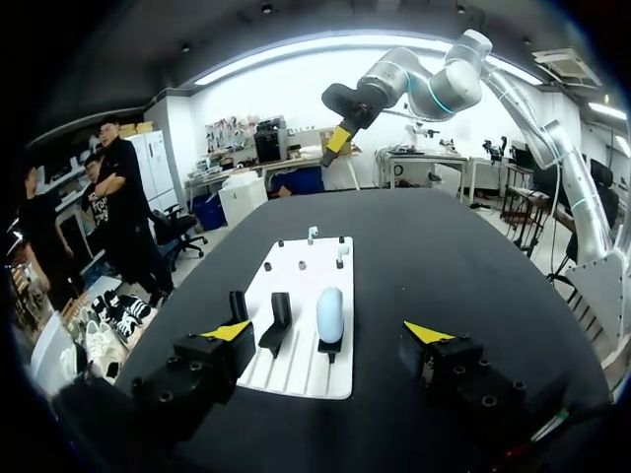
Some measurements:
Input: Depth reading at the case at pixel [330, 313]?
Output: 0.18 meters
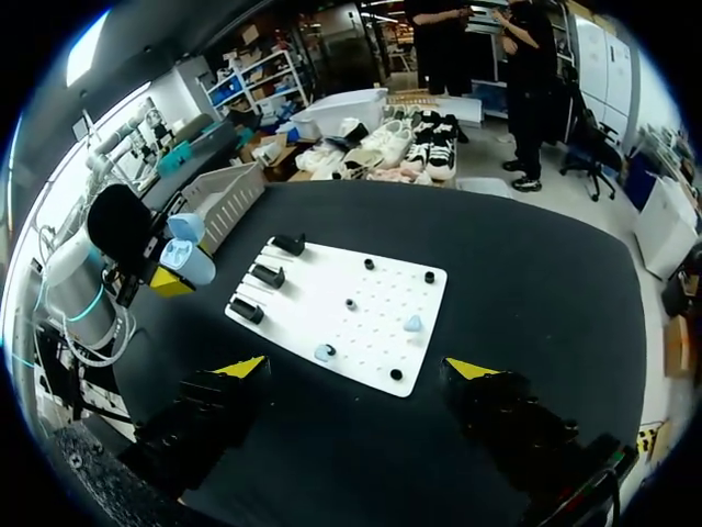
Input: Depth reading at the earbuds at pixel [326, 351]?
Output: 0.24 meters
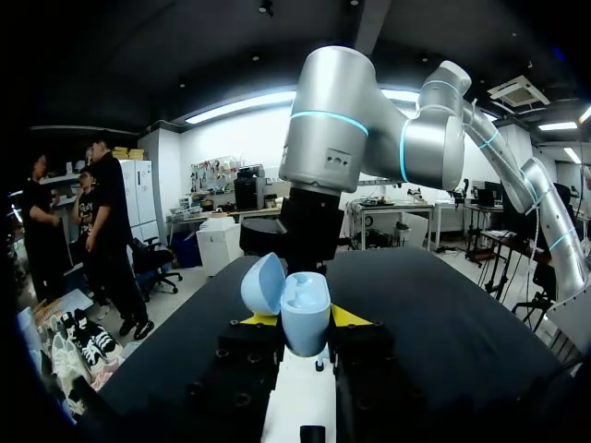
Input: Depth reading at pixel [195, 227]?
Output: 3.13 meters
